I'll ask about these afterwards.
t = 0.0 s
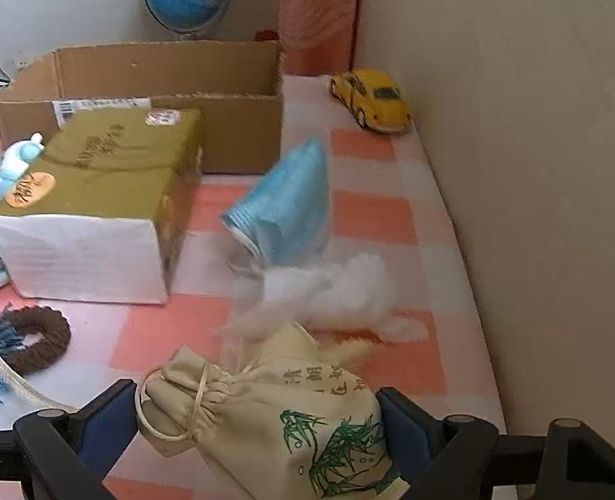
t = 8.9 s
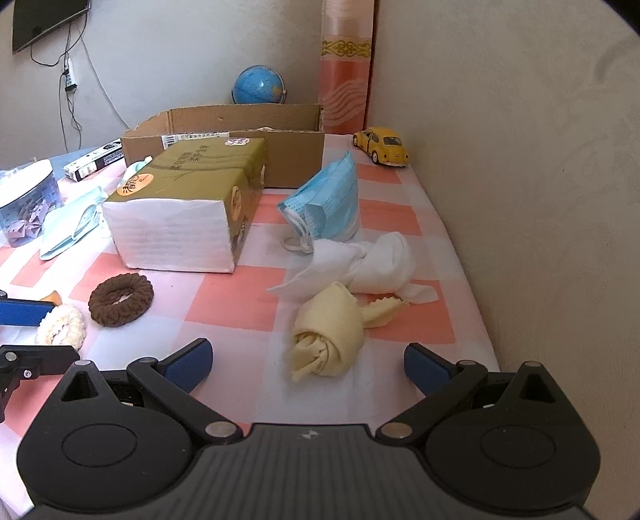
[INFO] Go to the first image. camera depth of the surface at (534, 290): 21.8 centimetres.
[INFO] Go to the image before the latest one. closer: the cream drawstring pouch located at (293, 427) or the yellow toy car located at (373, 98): The cream drawstring pouch.
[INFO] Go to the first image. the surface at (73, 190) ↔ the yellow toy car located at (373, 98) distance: 29.2 centimetres.
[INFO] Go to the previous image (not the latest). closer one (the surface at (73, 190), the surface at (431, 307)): The surface at (73, 190).
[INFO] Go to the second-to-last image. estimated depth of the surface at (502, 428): 21.1 centimetres.
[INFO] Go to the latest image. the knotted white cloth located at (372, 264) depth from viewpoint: 16.7 centimetres.
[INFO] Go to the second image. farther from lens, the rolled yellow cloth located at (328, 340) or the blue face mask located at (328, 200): The blue face mask.
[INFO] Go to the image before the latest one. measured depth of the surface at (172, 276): 26.4 centimetres.
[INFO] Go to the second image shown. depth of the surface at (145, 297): 16.6 centimetres.
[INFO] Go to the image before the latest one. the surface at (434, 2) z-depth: 39.3 centimetres.
